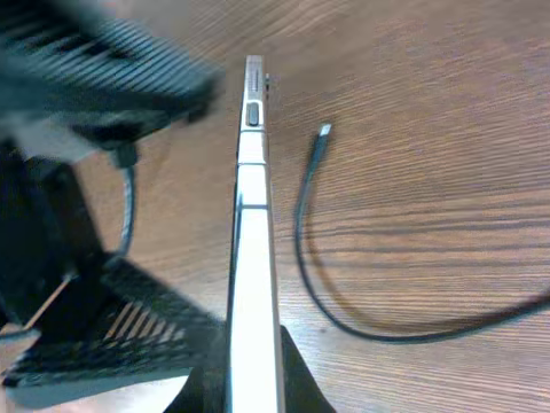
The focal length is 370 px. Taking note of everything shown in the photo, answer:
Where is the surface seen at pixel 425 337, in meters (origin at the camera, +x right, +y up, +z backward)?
(0.090, -0.078, -0.225)

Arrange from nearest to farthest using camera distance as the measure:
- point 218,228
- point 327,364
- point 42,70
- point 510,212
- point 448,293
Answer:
1. point 42,70
2. point 510,212
3. point 448,293
4. point 327,364
5. point 218,228

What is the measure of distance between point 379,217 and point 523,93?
0.10 m

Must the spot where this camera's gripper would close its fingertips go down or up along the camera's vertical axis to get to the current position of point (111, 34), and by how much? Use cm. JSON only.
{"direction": "up", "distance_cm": 7.4}

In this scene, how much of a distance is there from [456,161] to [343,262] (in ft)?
0.31

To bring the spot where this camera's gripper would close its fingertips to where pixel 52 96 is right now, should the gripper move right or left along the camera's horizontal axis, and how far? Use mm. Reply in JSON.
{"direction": "left", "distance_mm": 38}

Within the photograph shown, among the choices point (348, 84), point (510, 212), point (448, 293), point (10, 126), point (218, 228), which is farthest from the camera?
point (218, 228)

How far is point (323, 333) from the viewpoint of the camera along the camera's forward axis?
0.876ft

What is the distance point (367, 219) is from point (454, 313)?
0.239 ft

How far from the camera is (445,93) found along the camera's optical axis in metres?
0.21

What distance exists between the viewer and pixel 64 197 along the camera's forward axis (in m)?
0.14

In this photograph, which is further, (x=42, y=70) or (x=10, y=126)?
(x=10, y=126)

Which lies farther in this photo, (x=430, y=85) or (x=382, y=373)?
(x=382, y=373)

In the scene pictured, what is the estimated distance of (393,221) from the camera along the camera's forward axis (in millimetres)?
232

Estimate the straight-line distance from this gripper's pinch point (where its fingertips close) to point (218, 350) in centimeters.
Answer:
2.2

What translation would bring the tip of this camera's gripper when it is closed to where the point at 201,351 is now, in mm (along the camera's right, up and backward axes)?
(-22, -17, -35)

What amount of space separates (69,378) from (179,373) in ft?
0.12

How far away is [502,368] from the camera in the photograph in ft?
0.67

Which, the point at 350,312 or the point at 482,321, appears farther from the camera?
the point at 350,312

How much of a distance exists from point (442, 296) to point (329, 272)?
73 mm

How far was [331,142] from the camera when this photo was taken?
253 millimetres

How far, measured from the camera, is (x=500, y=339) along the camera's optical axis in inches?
7.97

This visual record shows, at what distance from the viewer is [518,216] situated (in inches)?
7.63

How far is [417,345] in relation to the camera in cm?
22.9

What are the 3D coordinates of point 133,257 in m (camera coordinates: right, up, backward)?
(-0.157, -0.056, -0.405)

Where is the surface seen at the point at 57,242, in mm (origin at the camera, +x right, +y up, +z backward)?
(-87, -14, -144)

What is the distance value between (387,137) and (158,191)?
234 millimetres
